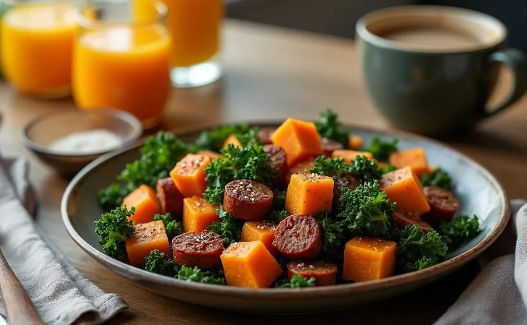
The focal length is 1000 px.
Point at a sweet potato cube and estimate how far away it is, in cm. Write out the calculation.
Pixel: (249, 265)
Edge pixels: (221, 257), (281, 274)
Size in pixels = sqrt((281 - 221)^2 + (274 - 257)^2) = 62 px
Actual size ≈ 3.4 cm
Distance = focal length * actual size / size in pixels = 1000 * 3.4 / 62 = 54.8 cm
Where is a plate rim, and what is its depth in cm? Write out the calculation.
Pixel: (279, 290)
Edge pixels: (67, 230), (500, 230)
Size in pixels = 500 - 67 = 433 px
Actual size ≈ 23.6 cm
Distance = focal length * actual size / size in pixels = 1000 * 23.6 / 433 = 54.5 cm
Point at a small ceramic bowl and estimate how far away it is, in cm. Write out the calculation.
Pixel: (72, 125)
Edge pixels: (23, 145), (140, 124)
Size in pixels = sqrt((140 - 23)^2 + (145 - 124)^2) = 119 px
Actual size ≈ 9.5 cm
Distance = focal length * actual size / size in pixels = 1000 * 9.5 / 119 = 79.8 cm
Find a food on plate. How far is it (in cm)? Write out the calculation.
Pixel: (277, 218)
Edge pixels: (101, 205), (477, 218)
Size in pixels = sqrt((477 - 101)^2 + (218 - 205)^2) = 376 px
Actual size ≈ 22.6 cm
Distance = focal length * actual size / size in pixels = 1000 * 22.6 / 376 = 60.1 cm
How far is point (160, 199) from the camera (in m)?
0.64
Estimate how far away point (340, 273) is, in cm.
57.6
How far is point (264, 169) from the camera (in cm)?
60.8
